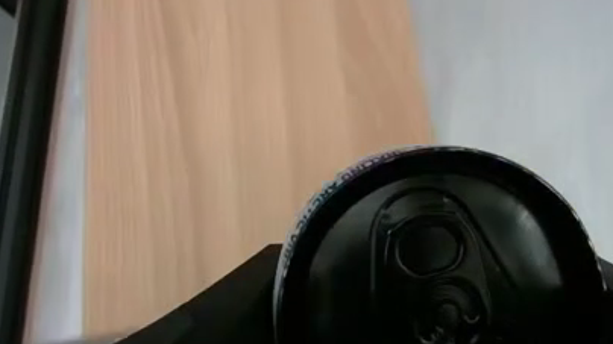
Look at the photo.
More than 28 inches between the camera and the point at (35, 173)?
no

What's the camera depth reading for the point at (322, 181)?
approximately 10.6 inches

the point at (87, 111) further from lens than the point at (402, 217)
yes

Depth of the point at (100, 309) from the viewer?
approximately 10.6 inches

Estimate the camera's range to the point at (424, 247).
approximately 3.0 inches

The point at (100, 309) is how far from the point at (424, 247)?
approximately 9.3 inches

